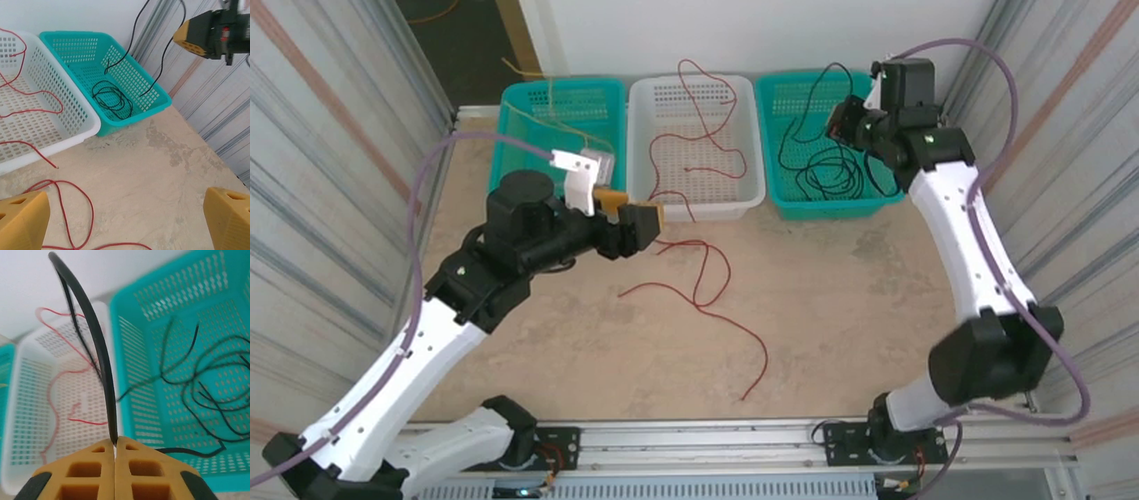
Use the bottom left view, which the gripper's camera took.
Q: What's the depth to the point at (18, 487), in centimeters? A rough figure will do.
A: 35 centimeters
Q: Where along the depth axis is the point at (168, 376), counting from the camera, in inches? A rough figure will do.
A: 16 inches
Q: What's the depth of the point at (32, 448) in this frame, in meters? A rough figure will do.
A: 0.44 meters
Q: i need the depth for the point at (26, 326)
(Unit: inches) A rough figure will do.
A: 24 inches
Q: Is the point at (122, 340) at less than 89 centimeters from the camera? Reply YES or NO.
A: YES
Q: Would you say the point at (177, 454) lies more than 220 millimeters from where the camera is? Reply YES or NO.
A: YES
